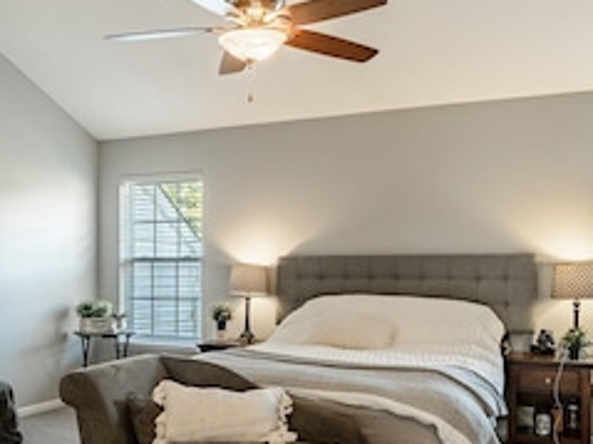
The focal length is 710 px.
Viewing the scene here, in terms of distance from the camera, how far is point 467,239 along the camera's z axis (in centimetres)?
585

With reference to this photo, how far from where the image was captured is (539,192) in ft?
18.6

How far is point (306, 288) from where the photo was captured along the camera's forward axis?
20.6 feet

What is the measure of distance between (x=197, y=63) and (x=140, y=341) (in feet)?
9.43

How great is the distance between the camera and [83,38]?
19.2ft

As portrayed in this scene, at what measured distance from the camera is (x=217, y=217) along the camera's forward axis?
22.6 feet

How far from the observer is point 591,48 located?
5.14m

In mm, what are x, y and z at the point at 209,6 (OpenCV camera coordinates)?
(-417, -992, 3387)

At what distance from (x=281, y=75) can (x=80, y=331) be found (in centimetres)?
308

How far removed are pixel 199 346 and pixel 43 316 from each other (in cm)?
161

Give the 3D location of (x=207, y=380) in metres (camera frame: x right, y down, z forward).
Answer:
(-0.51, 0.90, 3.93)

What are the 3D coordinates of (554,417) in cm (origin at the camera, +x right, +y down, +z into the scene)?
(185, 144, 518)

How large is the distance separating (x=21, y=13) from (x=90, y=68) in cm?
72

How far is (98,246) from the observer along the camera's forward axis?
289 inches

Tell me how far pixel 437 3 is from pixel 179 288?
3680mm

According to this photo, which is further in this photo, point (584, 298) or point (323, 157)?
point (323, 157)

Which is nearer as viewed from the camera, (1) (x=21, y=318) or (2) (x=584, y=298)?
(2) (x=584, y=298)

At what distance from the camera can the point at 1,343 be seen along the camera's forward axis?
6.09 metres

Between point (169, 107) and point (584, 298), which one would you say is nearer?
point (584, 298)

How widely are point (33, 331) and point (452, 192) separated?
156 inches

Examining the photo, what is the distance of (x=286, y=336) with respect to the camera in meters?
5.58
